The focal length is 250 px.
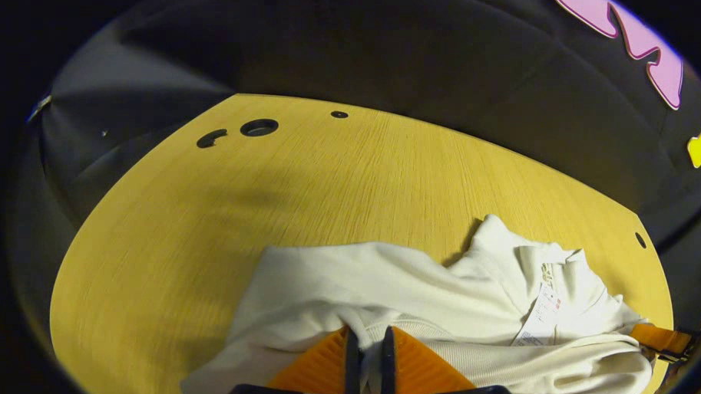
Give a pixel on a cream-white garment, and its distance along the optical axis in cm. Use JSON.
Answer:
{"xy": [421, 303], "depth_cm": 14.4}

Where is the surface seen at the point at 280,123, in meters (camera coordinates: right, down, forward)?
(-0.100, -0.120, 0.329)

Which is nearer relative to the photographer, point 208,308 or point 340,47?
point 208,308

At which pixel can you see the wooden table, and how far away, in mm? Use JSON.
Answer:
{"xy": [190, 235], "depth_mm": 177}

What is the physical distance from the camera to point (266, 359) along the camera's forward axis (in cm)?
10.0

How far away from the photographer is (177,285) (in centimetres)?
14.2

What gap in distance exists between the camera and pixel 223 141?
0.948ft

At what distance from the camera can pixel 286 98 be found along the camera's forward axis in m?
0.401

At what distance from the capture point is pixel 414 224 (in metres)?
0.214

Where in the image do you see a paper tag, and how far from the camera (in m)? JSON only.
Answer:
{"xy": [540, 316], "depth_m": 0.136}

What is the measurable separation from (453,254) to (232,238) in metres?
0.186

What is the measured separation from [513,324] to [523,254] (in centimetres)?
8.1

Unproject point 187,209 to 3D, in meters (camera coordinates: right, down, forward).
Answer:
(-0.156, 0.008, 0.198)

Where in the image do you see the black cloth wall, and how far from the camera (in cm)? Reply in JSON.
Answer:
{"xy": [382, 44], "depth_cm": 26.7}

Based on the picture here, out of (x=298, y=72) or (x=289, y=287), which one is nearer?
(x=289, y=287)

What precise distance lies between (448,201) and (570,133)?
0.296m

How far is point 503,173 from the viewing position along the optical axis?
301mm

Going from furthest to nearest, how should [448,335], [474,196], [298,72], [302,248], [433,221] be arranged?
[298,72] → [474,196] → [433,221] → [302,248] → [448,335]

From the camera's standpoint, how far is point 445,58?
10.29 inches

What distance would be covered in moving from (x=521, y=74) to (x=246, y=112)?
1.359ft

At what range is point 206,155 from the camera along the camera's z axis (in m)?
0.265
